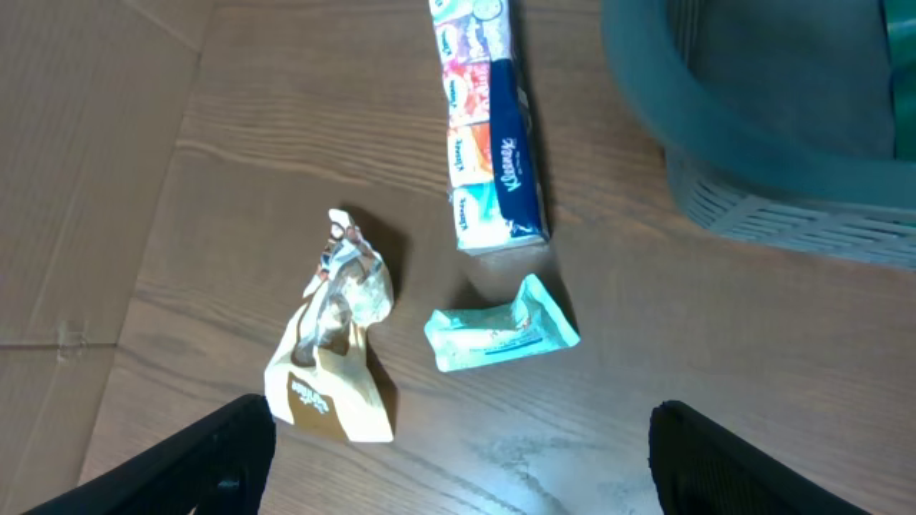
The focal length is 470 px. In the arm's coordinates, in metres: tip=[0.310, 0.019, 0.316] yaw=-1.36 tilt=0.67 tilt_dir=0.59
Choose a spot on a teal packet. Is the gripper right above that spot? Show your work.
Teal packet: pixel (478, 336)
Going straight down, the gripper lands at: (565, 354)
Gap right in the image: about -0.065 m
Gap up in the image: about 0.015 m
Image right, in the arm's axes = (cos(yaw), sin(yaw)) = (cos(-1.36), sin(-1.36)) = (0.209, -0.978)
Image up, in the arm's axes = (-sin(yaw), cos(yaw)) = (0.978, 0.209)
Move = gap right * image right + gap up * image up = -0.065 * (0.209, -0.978) + 0.015 * (0.978, 0.209) = (0.001, 0.067) m
Target = tip + move = (0.310, 0.019) + (0.001, 0.067) = (0.311, 0.086) m
Distance to move = sqrt(0.001^2 + 0.067^2) = 0.067 m
Lined up (within 0.02 m)? 0.067 >= 0.02, so no
